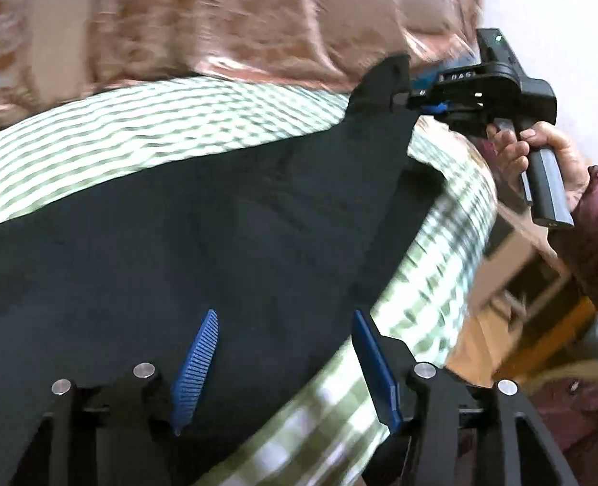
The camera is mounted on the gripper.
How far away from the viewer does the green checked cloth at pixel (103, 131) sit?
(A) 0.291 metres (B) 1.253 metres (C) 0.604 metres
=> (A) 0.291 metres
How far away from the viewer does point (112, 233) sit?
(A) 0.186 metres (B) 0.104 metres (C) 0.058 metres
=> (A) 0.186 metres
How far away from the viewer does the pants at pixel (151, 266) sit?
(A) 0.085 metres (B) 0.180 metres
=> (B) 0.180 metres
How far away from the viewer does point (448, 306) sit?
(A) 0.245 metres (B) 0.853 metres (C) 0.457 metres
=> (A) 0.245 metres
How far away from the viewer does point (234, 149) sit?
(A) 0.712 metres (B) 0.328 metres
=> (B) 0.328 metres
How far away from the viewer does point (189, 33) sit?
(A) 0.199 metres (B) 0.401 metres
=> (B) 0.401 metres
